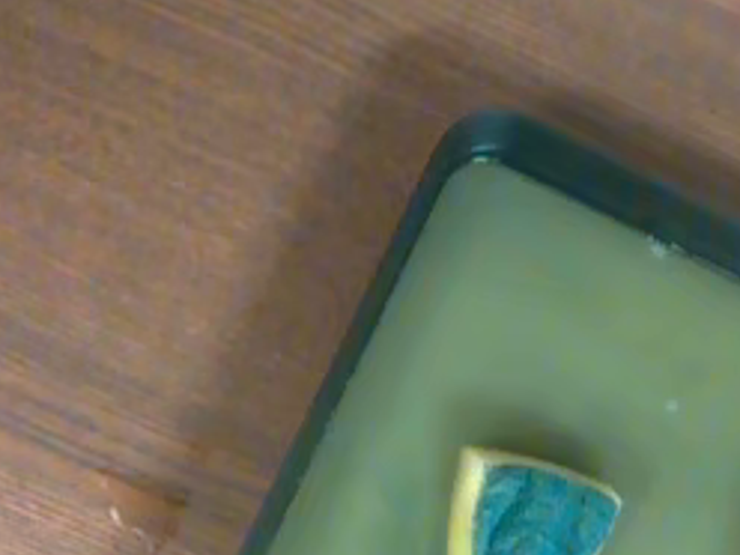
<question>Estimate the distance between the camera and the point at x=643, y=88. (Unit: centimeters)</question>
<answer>About 38.5 centimetres.</answer>
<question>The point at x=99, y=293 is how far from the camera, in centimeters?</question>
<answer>About 35.9 centimetres.</answer>
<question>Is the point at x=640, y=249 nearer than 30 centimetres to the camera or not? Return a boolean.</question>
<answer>False</answer>
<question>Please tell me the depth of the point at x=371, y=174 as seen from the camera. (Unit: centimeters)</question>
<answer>About 37.2 centimetres.</answer>
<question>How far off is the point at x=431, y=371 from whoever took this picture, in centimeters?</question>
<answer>About 35.6 centimetres.</answer>
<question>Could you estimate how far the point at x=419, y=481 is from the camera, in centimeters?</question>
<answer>About 34.9 centimetres.</answer>
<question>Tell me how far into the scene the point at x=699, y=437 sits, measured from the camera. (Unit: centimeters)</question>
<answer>About 35.7 centimetres.</answer>
